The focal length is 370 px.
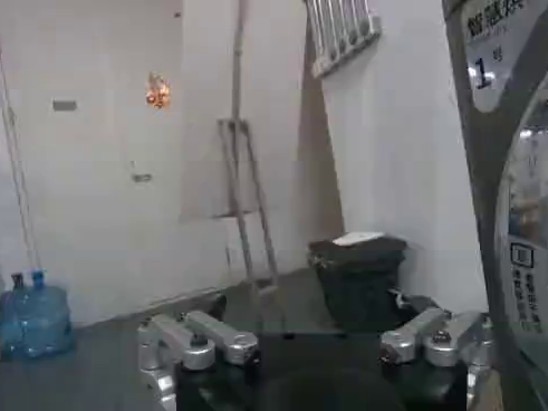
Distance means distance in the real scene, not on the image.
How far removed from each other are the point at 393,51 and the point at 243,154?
754mm

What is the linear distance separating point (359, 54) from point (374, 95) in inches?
8.29

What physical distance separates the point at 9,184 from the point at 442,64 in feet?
9.332

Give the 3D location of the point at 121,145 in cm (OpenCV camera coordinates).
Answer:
(-119.8, -46.7, 291.3)

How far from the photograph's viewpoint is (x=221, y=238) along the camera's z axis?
3.184m

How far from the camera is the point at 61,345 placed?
2.415 m

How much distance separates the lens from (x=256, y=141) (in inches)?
59.12

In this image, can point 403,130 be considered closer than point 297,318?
Yes

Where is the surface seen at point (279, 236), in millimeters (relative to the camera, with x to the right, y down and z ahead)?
(53, 270, 3208)

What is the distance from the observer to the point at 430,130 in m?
1.407

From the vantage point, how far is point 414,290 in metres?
1.688

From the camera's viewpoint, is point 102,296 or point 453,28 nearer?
point 453,28

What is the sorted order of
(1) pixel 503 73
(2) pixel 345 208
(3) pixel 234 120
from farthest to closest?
(2) pixel 345 208
(3) pixel 234 120
(1) pixel 503 73

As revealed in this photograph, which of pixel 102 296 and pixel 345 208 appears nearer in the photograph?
pixel 345 208

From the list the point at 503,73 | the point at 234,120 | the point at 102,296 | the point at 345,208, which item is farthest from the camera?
the point at 102,296

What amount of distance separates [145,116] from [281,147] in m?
1.788

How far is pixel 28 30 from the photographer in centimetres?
268.3

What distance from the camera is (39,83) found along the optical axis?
2709mm

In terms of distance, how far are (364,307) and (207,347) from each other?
1636 mm

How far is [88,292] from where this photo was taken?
2.838m

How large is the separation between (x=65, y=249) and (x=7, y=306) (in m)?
0.506

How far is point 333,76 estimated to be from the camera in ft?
6.335

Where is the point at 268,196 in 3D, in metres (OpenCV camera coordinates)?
(-0.022, -0.040, 1.589)
